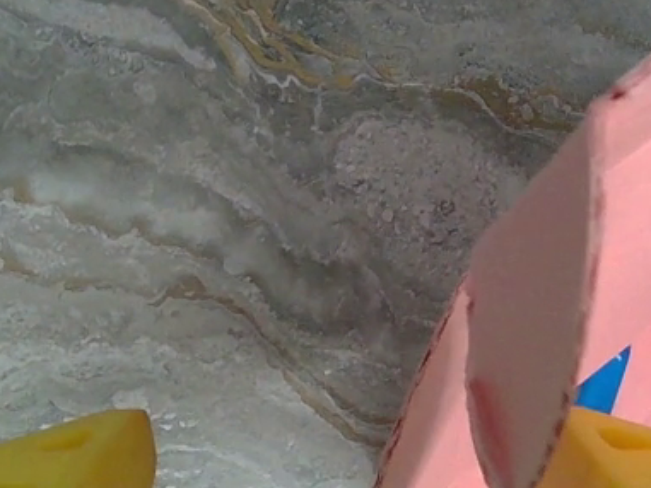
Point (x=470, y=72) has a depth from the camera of 224 mm.
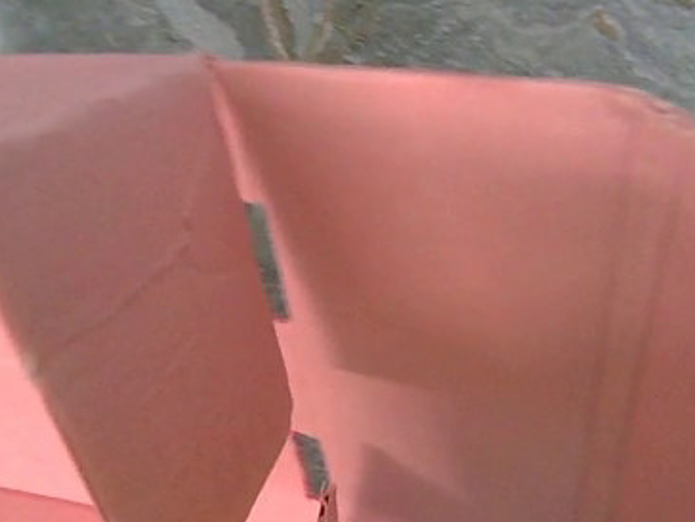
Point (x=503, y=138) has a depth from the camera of 73 mm.
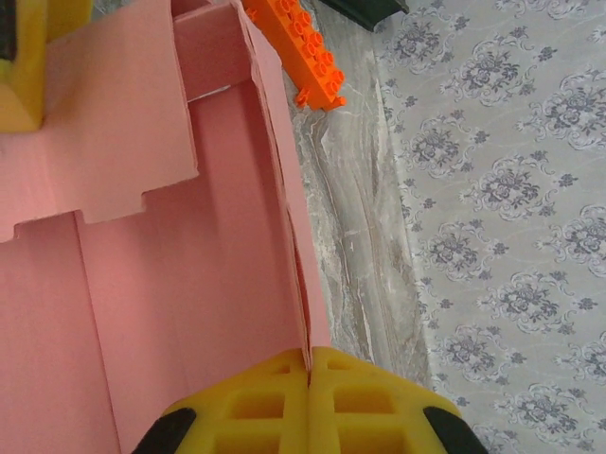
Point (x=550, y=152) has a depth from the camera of 336 mm.
